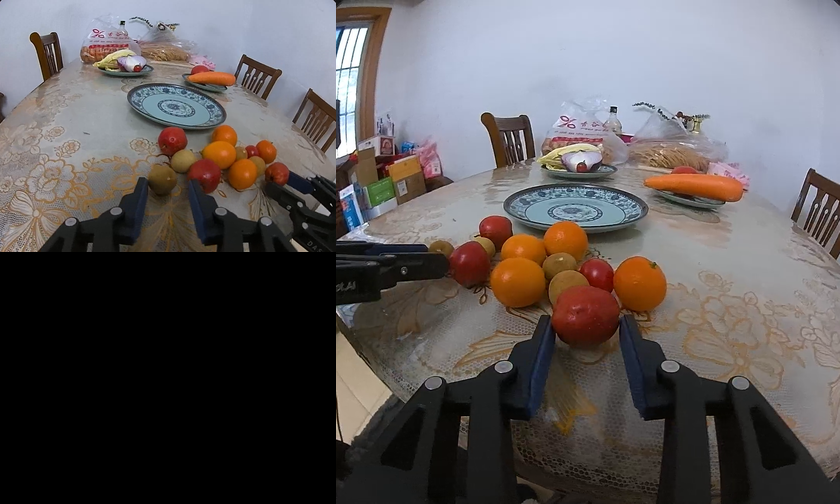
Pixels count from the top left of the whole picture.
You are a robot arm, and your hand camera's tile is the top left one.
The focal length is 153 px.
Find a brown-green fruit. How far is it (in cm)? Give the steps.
Position in the image: (163, 181)
Endpoints: (150, 170), (173, 189)
Span in pixels = sqrt((173 - 150)^2 + (189 - 170)^2) = 30 px
Actual span: about 2.4 cm
Distance from the camera = focal length * actual span / span in pixels = 153 * 2.4 / 30 = 12.2 cm
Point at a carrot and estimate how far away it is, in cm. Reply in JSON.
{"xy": [210, 78], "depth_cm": 39.5}
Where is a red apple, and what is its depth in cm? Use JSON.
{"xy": [277, 173], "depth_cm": 13.5}
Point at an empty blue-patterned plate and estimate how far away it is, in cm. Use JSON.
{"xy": [148, 102], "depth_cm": 26.2}
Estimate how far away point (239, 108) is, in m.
0.35
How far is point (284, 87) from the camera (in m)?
0.95
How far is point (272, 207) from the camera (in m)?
0.13
